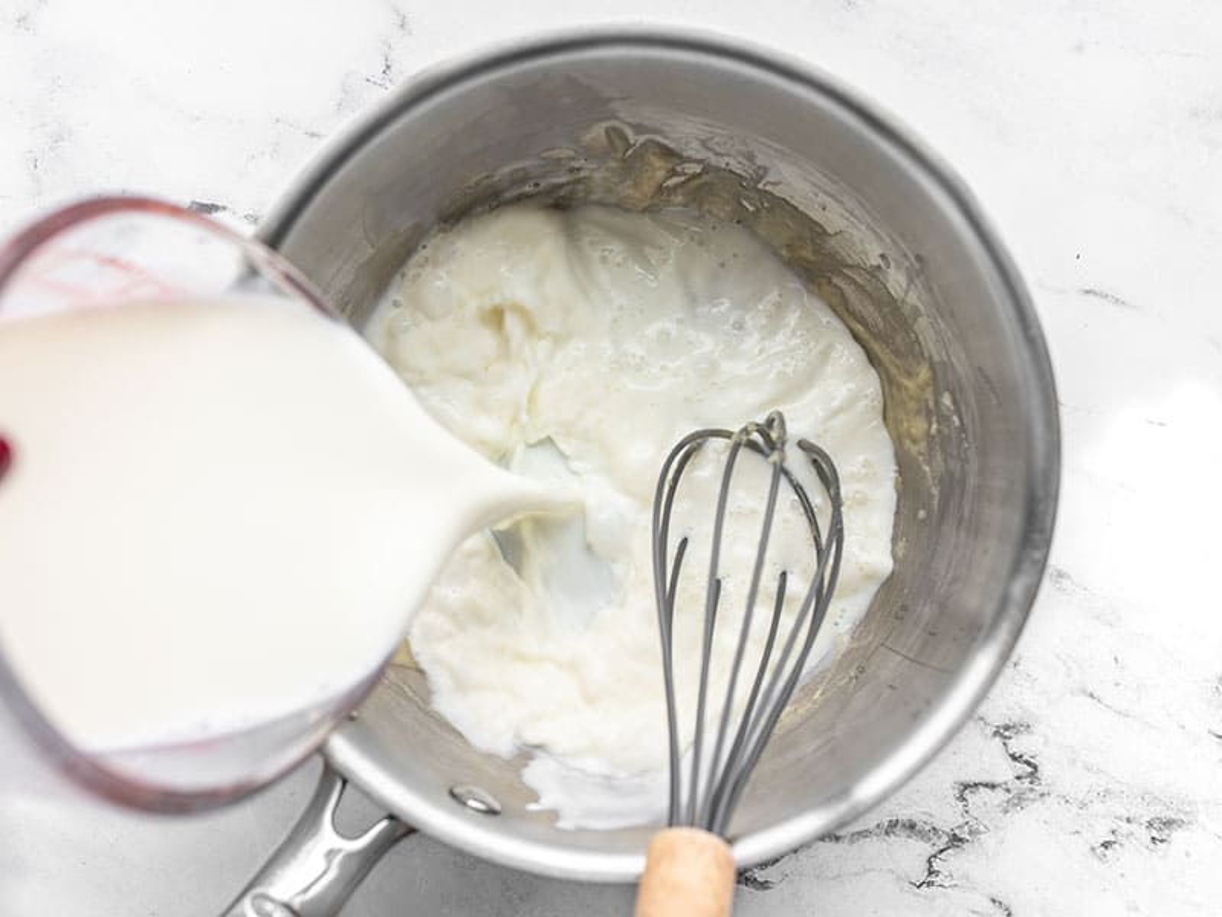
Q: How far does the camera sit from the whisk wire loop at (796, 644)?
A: around 447 mm
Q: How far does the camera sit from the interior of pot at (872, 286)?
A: around 438 mm
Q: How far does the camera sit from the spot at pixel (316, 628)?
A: around 366 mm
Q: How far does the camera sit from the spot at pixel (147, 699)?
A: around 348 mm
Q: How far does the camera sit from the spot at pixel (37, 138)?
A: around 464 mm
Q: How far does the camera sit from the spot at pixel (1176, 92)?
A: around 462 mm
